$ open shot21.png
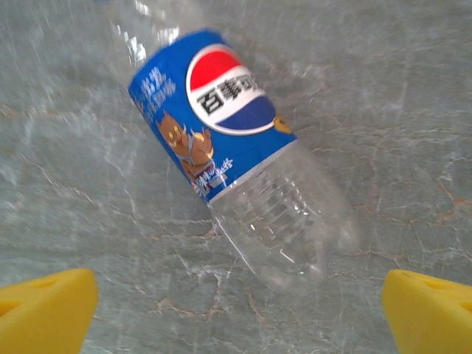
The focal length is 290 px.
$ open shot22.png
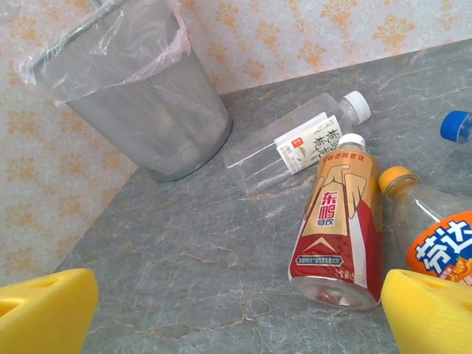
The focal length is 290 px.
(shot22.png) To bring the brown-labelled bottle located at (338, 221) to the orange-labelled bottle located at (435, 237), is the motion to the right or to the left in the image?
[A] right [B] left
[A]
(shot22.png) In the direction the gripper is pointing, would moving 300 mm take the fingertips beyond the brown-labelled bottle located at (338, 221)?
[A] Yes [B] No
[A]
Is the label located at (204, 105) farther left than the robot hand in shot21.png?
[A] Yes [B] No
[A]
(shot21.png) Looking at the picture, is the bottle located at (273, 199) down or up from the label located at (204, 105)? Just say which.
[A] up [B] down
[B]
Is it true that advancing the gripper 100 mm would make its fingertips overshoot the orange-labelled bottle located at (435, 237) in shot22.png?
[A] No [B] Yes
[B]
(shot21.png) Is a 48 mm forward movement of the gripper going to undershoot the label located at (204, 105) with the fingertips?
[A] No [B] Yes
[B]
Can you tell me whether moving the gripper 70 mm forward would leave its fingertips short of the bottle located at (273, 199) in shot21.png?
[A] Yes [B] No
[B]
